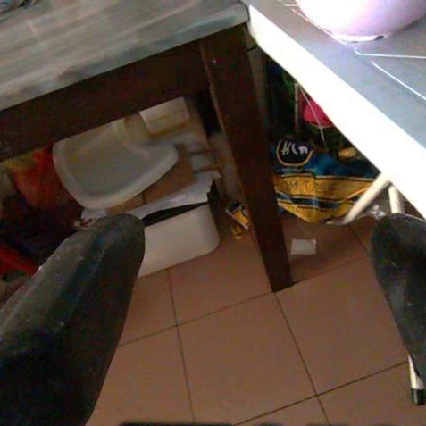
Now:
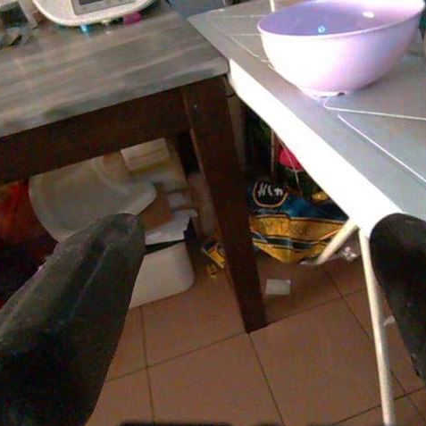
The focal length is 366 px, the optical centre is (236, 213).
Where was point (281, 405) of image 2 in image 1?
[308, 360]
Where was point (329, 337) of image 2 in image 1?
[357, 295]
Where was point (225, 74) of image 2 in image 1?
[245, 23]
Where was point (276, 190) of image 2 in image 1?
[300, 148]
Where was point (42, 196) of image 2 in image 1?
[66, 162]
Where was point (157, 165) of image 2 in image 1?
[178, 127]
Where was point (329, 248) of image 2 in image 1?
[356, 207]
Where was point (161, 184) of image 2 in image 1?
[182, 146]
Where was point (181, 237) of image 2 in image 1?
[205, 199]
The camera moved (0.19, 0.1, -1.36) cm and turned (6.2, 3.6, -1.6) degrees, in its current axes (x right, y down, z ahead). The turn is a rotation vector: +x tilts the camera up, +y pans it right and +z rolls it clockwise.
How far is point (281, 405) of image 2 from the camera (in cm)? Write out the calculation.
Same point in image 1: (308, 360)
Lens distortion: small
Without the rotation = (308, 360) rotated by (-6.2, -3.6, 1.6) degrees = (283, 408)
Disparity in y = 408 - 405 = 3 px, too small to triangulate
Depth ~ 80.3 cm
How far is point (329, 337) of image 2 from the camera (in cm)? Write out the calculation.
Same point in image 1: (357, 295)
Lens distortion: small
Without the rotation = (357, 295) rotated by (-6.2, -3.6, 1.6) degrees = (332, 339)
Disparity in x = 332 - 329 = 3 px, too small to triangulate
Depth ~ 89.7 cm
